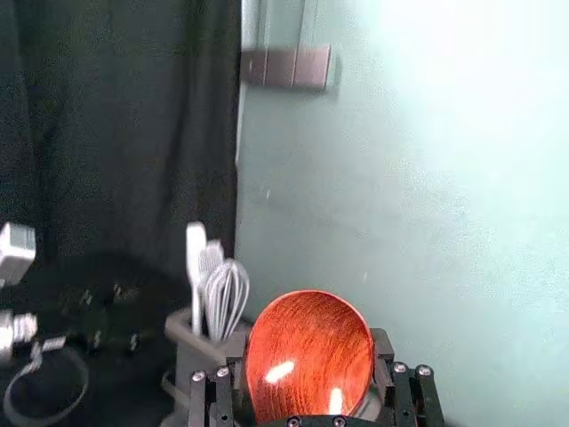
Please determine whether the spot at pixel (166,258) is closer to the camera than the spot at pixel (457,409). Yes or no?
No.

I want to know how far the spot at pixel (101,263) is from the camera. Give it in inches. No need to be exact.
Somewhere near 33 inches.

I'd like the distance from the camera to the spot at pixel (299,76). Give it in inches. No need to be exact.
I'd estimate 32 inches.

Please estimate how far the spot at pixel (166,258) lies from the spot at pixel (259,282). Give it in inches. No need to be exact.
Roughly 11 inches in a straight line.

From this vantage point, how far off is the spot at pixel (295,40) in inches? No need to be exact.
Around 34 inches.

